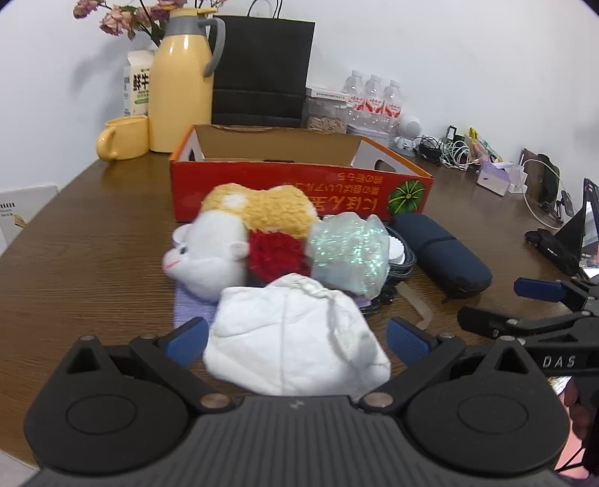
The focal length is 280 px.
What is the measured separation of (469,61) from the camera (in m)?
0.689

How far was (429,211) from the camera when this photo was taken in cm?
43.2

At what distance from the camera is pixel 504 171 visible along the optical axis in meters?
0.644

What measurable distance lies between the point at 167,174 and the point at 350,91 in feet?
1.928

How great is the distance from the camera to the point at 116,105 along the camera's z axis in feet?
2.012

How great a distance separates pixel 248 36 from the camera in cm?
51.9

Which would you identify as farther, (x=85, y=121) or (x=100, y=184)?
(x=85, y=121)

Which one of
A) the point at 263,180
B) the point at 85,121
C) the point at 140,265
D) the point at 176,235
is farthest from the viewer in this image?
the point at 85,121

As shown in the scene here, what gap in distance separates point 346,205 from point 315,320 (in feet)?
0.640

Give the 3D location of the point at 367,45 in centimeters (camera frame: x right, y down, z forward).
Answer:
(20.7, -60.9, 64.9)

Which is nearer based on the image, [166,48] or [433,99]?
[166,48]

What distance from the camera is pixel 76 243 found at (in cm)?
23.7

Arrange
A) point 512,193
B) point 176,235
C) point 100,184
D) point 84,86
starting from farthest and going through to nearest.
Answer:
point 512,193, point 84,86, point 100,184, point 176,235

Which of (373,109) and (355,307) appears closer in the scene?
(355,307)

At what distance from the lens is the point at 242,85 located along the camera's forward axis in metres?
0.587

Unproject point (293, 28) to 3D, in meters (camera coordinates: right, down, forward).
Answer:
(-0.011, -0.530, 0.514)

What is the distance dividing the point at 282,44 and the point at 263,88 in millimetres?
126

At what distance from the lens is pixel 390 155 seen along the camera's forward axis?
1.421 ft

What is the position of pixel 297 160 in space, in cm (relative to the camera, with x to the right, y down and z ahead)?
(-0.1, -17.1, 51.6)

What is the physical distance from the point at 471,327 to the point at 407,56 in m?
0.870

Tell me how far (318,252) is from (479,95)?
1071mm

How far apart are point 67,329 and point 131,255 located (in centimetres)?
10.1

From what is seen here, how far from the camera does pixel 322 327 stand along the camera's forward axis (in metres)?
0.168
